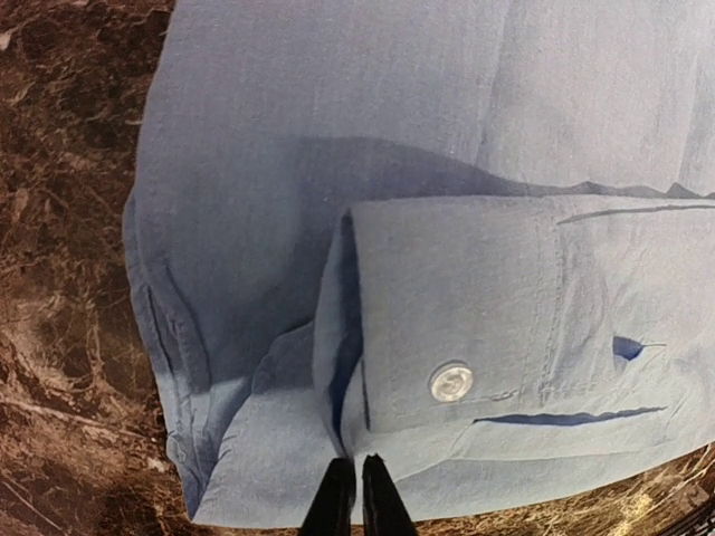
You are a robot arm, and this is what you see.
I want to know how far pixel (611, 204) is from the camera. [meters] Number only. 0.110
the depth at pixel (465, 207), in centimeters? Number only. 9.7
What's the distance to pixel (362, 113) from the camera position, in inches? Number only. 3.7
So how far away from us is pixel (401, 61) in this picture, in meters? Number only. 0.090
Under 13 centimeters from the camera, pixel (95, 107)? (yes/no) Yes.
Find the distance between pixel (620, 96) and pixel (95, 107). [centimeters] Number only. 16.6
